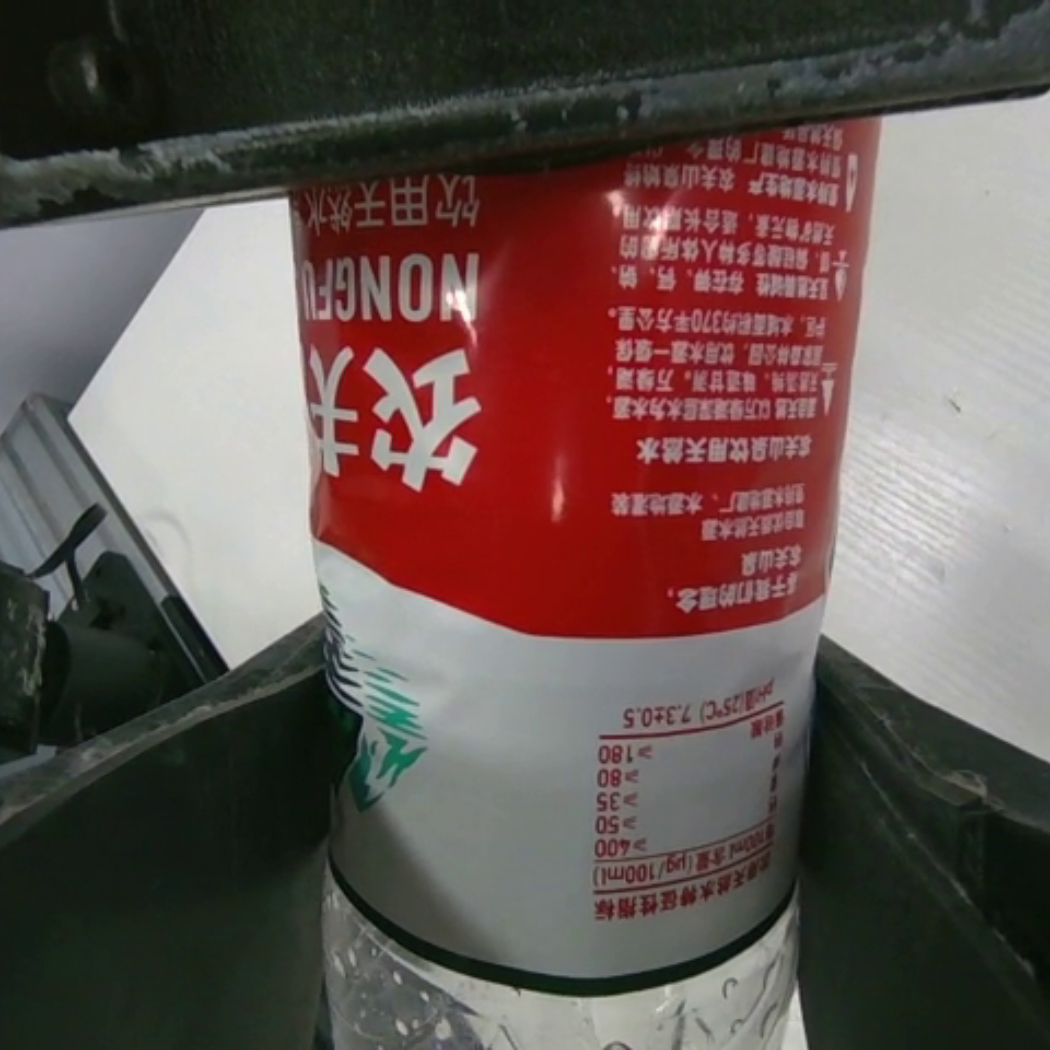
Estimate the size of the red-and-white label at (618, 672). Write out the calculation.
Physical size ≈ 7.9 cm
Endpoints: (583, 167), (639, 970)
Apparent size = √((639 - 583)² + (970 - 167)²) = 805 px
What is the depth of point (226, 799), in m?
0.088
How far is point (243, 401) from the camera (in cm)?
55.7
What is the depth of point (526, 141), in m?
0.071
